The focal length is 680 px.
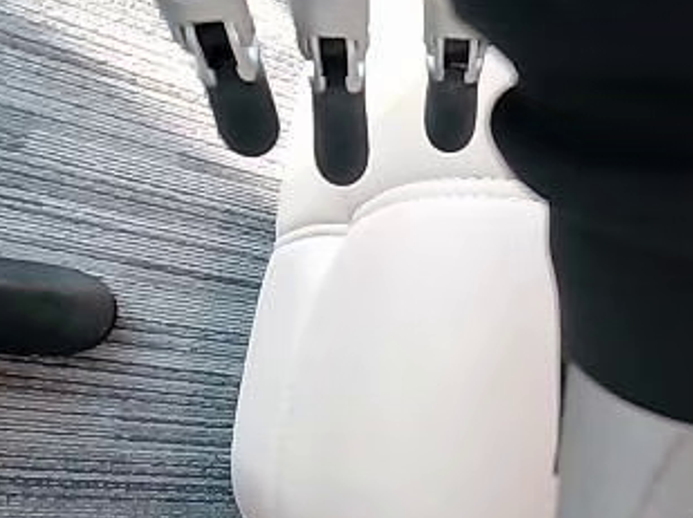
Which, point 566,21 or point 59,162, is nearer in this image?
point 566,21

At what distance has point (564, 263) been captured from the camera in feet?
0.235

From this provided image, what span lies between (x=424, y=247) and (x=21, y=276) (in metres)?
0.371

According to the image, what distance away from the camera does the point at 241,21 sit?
148mm

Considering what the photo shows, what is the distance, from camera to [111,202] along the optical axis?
0.622 m

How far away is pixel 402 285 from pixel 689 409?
25.4 centimetres

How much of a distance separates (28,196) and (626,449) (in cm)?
60.5

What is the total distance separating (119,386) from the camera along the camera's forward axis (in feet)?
1.991

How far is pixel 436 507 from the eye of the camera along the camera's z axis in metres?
0.278

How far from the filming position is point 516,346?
10.71 inches

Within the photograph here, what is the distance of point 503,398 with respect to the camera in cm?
27.1

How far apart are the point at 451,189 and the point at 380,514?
150 millimetres

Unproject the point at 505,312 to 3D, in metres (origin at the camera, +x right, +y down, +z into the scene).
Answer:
(0.067, 0.022, 0.276)

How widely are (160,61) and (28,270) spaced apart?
0.693 ft

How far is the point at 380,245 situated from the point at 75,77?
38.6cm

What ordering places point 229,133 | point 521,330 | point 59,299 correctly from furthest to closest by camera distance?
point 59,299
point 521,330
point 229,133

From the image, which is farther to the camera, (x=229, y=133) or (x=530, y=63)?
(x=229, y=133)

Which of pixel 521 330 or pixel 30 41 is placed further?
pixel 30 41

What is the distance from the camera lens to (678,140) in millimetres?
54

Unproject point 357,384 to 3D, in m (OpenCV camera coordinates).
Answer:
(0.006, 0.060, 0.324)

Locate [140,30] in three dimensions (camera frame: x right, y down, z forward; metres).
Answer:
(-0.173, -0.196, 0.631)

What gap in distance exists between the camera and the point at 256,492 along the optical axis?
1.345ft

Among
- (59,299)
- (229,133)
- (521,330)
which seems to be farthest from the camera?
(59,299)
